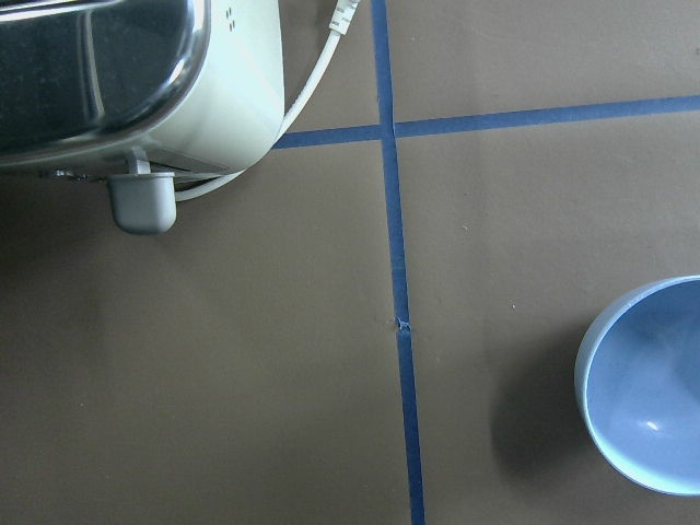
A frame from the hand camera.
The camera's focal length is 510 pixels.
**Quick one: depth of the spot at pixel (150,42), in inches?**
Roughly 6.5in.

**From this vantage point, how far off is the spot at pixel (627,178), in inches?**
Roughly 13.4in.

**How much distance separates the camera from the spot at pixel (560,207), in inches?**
Roughly 13.5in.

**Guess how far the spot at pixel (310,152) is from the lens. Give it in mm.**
Roughly 346mm.

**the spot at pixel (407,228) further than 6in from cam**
Yes.

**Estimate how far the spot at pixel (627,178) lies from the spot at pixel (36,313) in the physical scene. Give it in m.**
Roughly 0.421m.

